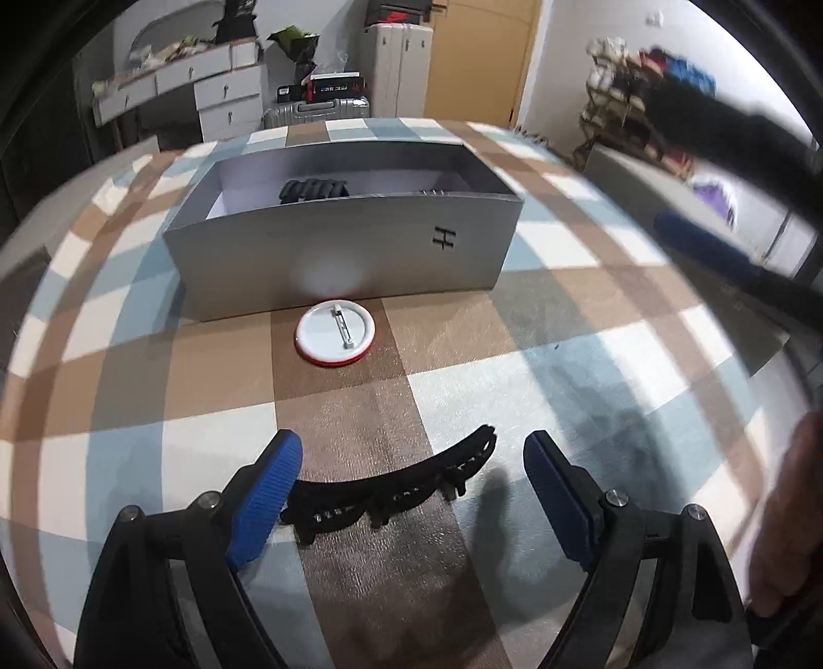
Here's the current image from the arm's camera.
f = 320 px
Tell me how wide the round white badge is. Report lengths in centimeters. 4.1cm
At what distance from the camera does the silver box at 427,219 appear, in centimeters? 14.1cm
